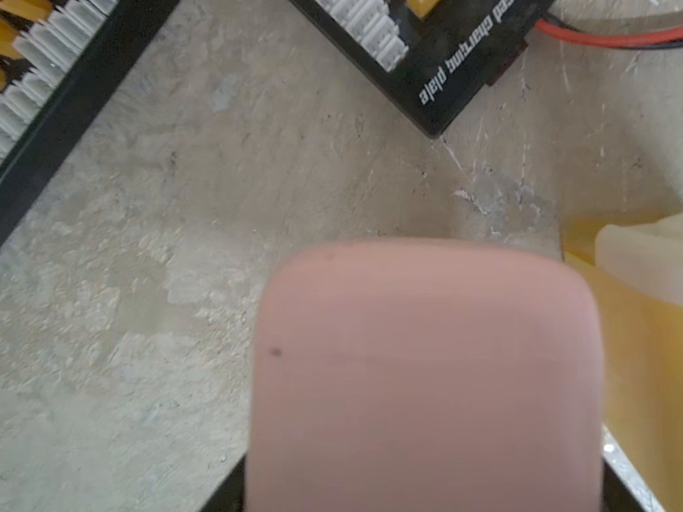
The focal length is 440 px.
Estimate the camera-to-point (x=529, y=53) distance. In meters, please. 0.144 m.
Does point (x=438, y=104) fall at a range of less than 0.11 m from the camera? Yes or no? No.
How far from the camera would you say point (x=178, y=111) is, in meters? 0.175 m.
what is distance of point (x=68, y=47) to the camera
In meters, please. 0.166 m.
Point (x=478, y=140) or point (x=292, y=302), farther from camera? Point (x=478, y=140).
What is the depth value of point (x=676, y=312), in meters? 0.080 m.
